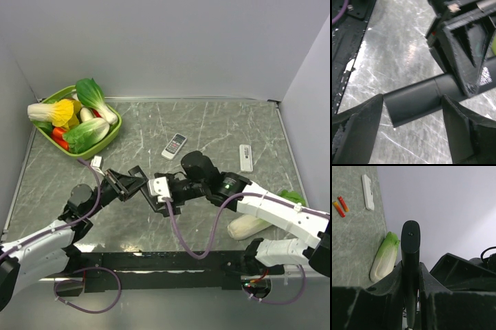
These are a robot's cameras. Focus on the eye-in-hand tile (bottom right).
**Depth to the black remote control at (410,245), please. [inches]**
That's 3.6 in.

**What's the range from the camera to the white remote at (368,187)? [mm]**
I'd say 515 mm.

